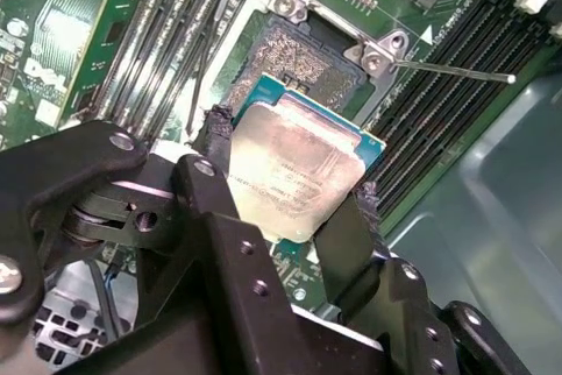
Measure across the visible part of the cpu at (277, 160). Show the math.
Actual span ≈ 4.2 cm
Edge pixels: (232, 133), (342, 199)
Span in pixels = sqrt((342 - 232)^2 + (199 - 133)^2) = 128 px
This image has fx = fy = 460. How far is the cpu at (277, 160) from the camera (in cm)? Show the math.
Depth = focal length * actual span / span in pixels = 460 * 4.2 / 128 = 15.1 cm
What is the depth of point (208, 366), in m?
0.067
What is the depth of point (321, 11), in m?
0.192
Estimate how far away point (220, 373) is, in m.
0.067
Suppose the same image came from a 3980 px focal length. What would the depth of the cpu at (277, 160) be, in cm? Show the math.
Depth = focal length * actual span / span in pixels = 3980 * 4.2 / 128 = 130.6 cm
